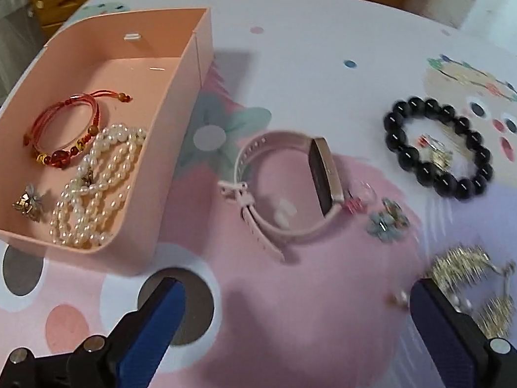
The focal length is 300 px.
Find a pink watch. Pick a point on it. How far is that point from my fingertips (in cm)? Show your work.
Where the fingertips would meet: at (293, 279), depth ≈ 13.1 cm
Pink watch: at (321, 162), depth ≈ 16.0 cm
Forward = object depth − fingertip depth = 16.0 − 13.1 = 2.9 cm
Right of the fingertips ≈ 1.5 cm
Down from the fingertips ≈ -5.5 cm
Total distance = √(forward² + right² + down²) = √(2.9² + 1.5² + (-5.5)²) = 6.4 cm
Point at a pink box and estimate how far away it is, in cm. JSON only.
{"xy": [152, 55], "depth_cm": 20.9}
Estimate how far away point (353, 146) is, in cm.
19.7
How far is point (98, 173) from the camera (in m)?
0.163
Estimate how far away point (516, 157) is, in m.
0.221
